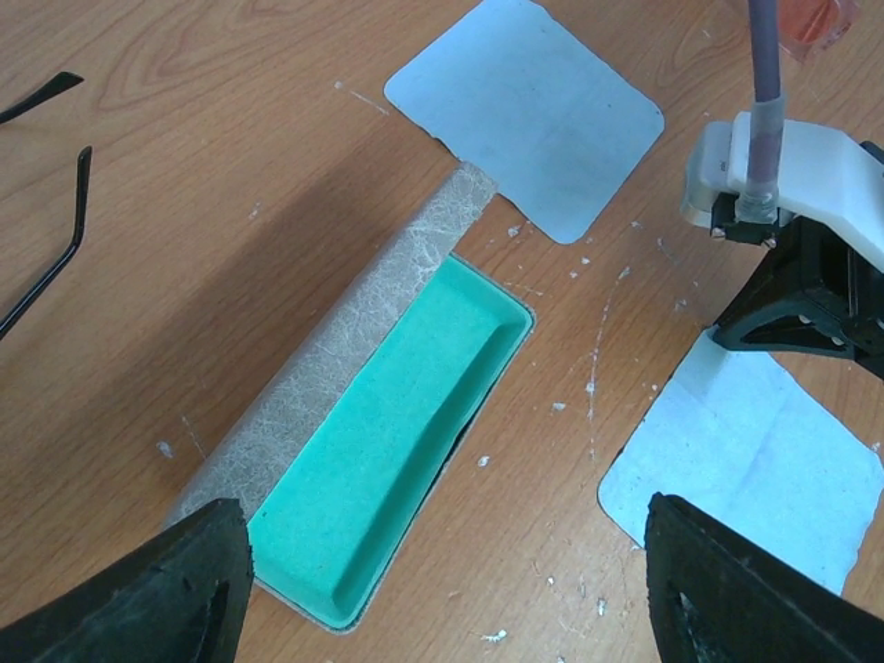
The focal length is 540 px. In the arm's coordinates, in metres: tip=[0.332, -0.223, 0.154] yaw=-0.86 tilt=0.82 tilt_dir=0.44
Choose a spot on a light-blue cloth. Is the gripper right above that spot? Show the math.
Light-blue cloth: pixel (520, 100)
Going straight down, the gripper lands at: (352, 530)
Error right in the image: about 0.088 m
Error up in the image: about 0.243 m
Image right, in the arm's axes = (cos(yaw), sin(yaw)) = (cos(-0.86), sin(-0.86)) = (0.652, -0.758)
Image up, in the arm's axes = (-sin(yaw), cos(yaw)) = (0.758, 0.652)
Move = error right * image right + error up * image up = 0.088 * (0.652, -0.758) + 0.243 * (0.758, 0.652) = (0.242, 0.092) m
Goal = tip + move = (0.332, -0.223) + (0.242, 0.092) = (0.574, -0.131) m
Distance to move = sqrt(0.242^2 + 0.092^2) = 0.259 m
Lined up (within 0.02 m)? 0.259 >= 0.02, so no
